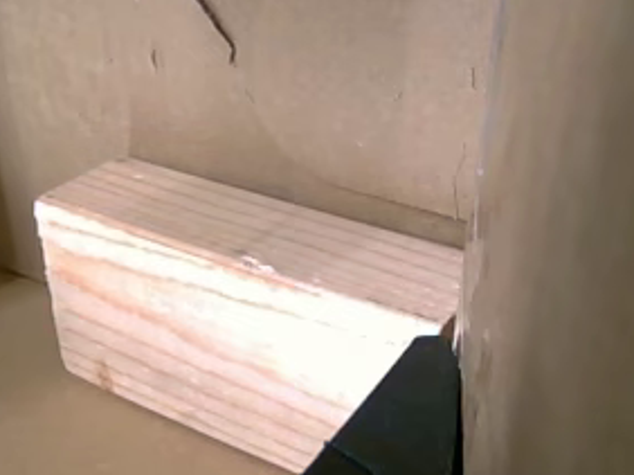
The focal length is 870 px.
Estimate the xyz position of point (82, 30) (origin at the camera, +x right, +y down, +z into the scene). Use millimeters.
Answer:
(-73, -65, 277)

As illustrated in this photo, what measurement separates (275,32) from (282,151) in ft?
0.110

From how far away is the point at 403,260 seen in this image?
0.225m

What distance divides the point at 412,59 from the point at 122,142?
0.334 feet

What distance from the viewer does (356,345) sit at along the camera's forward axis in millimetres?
211

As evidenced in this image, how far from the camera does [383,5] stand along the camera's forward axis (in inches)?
8.96

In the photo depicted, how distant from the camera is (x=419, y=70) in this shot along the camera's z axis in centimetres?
22.6

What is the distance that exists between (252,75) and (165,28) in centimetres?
3.3

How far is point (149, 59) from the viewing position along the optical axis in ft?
0.874

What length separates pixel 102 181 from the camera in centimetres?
26.5

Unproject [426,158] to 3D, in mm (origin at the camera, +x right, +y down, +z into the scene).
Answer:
(29, -21, 230)

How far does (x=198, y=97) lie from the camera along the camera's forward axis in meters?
0.260

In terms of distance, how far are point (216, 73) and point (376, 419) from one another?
0.191 metres

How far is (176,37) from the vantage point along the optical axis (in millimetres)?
260

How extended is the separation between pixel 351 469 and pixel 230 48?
197 millimetres

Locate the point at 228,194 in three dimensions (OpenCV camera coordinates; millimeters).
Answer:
(-26, -13, 262)

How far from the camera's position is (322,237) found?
0.774 feet
